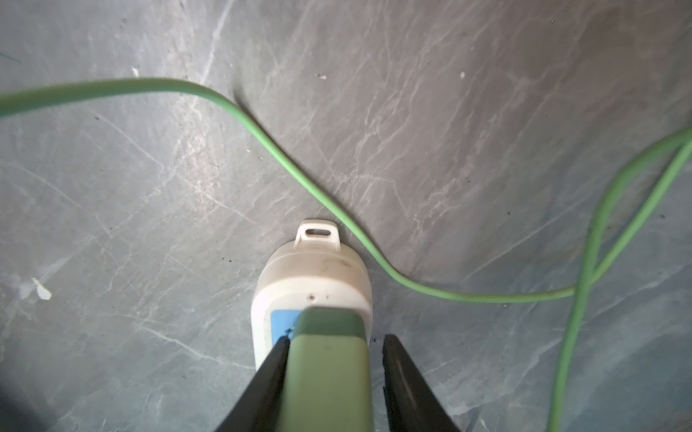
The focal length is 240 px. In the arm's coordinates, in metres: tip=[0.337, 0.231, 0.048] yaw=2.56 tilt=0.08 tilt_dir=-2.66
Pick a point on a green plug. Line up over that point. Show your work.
Green plug: at (327, 373)
Going straight down, the gripper lands at: (337, 284)
Error right in the picture ≈ -0.005 m
Error up in the picture ≈ 0.013 m (measured in the arm's xy plane; from this camera angle, the point appears below the landing spot)
Picture right, in the arm's axes = (cos(yaw), sin(yaw)) = (cos(2.56), sin(2.56)) = (-0.836, 0.549)
Picture up, in the arm's axes = (-sin(yaw), cos(yaw)) = (-0.549, -0.836)
Move = error right · picture right + error up · picture up = -0.005 · (-0.836, 0.549) + 0.013 · (-0.549, -0.836) = (-0.003, -0.014) m
New position = tip + move = (0.337, 0.231) + (-0.003, -0.014) = (0.334, 0.217) m
Length of the move = √((-0.003)² + (-0.014)²) = 0.014 m
Already lined up (within 0.02 m)? 0.014 < 0.02, so yes
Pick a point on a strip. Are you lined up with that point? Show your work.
Strip: at (310, 276)
Going straight down, the gripper lands at: (337, 284)
Error right in the picture ≈ -0.011 m
Error up in the picture ≈ 0.025 m
Picture right, in the arm's axes = (cos(yaw), sin(yaw)) = (cos(2.56), sin(2.56)) = (-0.836, 0.549)
Picture up, in the arm's axes = (-sin(yaw), cos(yaw)) = (-0.549, -0.836)
Move = error right · picture right + error up · picture up = -0.011 · (-0.836, 0.549) + 0.025 · (-0.549, -0.836) = (-0.005, -0.027) m
New position = tip + move = (0.337, 0.231) + (-0.005, -0.027) = (0.332, 0.204) m
Length of the move = √((-0.005)² + (-0.027)²) = 0.027 m
Lined up (within 0.02 m)? 0.027 ≥ 0.02, so no
